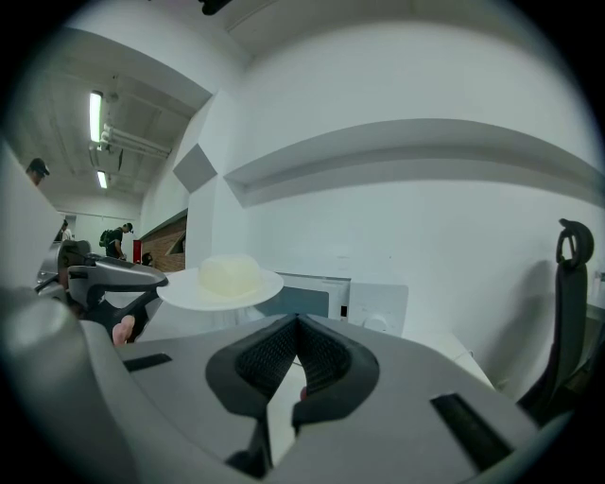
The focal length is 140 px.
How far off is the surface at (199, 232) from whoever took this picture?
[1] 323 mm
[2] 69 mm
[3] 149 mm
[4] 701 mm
4
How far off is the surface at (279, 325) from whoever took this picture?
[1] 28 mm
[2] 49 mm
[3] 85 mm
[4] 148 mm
3
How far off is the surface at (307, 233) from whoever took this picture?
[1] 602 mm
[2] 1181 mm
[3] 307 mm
1
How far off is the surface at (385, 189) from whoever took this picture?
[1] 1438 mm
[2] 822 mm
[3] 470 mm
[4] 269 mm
3
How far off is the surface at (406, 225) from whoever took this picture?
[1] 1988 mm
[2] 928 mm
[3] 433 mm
3
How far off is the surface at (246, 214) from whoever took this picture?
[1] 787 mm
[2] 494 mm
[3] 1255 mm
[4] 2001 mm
1
